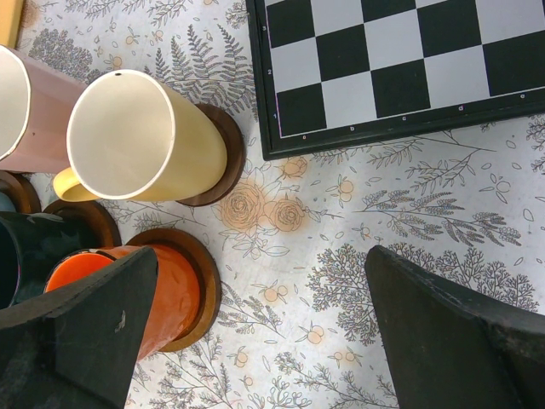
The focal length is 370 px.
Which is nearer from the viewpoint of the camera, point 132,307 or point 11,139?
point 132,307

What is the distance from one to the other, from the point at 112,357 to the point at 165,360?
0.253 meters

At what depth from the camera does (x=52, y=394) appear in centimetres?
7.4

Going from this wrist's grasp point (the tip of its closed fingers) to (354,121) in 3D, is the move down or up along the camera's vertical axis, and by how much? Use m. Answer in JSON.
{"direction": "up", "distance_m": 0.080}

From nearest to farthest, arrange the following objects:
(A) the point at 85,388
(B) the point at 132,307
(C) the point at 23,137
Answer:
(A) the point at 85,388 < (B) the point at 132,307 < (C) the point at 23,137

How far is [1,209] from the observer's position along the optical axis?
36.9 cm

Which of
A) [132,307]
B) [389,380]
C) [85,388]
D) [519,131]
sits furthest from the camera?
[389,380]

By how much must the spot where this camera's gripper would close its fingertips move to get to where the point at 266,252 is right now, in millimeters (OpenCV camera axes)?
(0, 20, 156)

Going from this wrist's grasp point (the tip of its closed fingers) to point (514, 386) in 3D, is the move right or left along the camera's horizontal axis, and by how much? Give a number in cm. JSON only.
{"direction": "right", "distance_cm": 4.6}

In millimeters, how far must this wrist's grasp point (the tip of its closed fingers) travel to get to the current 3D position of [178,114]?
111

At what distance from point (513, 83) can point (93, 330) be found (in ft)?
0.889

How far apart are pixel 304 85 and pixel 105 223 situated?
222mm

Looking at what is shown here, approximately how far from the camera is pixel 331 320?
0.287 m

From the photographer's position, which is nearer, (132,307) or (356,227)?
(132,307)

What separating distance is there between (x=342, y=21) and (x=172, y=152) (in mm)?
163

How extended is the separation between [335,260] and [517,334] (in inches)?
8.93

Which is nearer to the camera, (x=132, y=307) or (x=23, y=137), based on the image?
(x=132, y=307)

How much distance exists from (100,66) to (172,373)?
0.306 metres

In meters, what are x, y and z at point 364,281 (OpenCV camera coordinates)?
(0.069, 0.059, 0.281)

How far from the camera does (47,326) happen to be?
0.239 ft

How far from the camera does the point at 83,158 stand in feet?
0.767

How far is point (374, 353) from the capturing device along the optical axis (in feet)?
0.908

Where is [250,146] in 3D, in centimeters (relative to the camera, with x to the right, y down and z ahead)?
(-1.9, -4.9, 31.2)

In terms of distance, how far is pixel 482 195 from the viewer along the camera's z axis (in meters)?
0.259

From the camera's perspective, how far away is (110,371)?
0.102 m

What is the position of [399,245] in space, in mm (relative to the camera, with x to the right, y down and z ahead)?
(94, 31, 274)

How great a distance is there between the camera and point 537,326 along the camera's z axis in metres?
0.068
